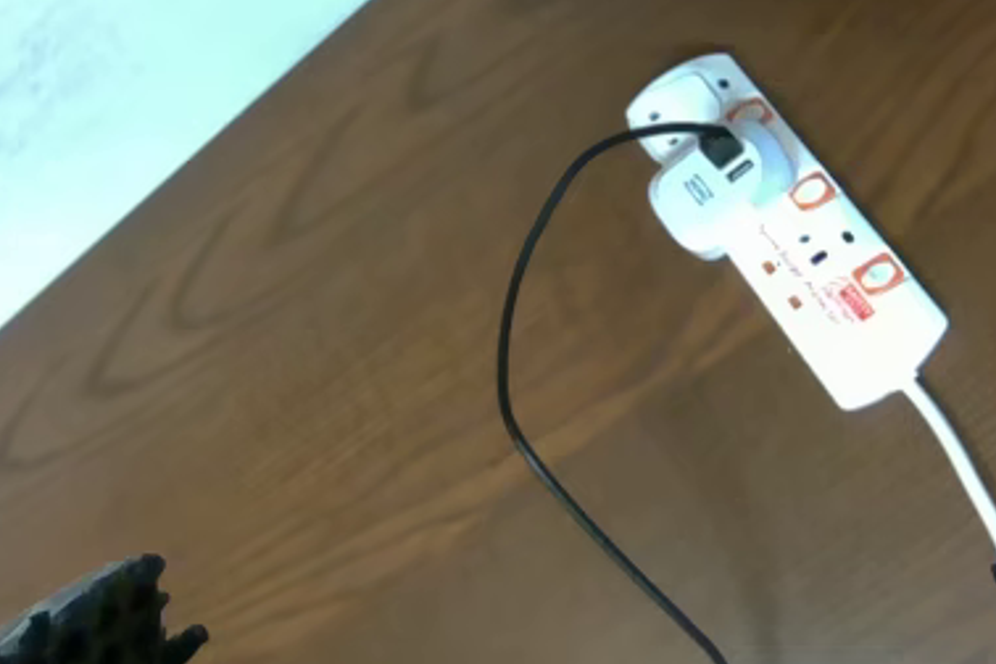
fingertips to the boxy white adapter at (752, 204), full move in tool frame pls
right 3.6 inches; down 2.4 inches; forward 12.7 inches

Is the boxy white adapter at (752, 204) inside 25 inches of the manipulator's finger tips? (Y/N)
Y

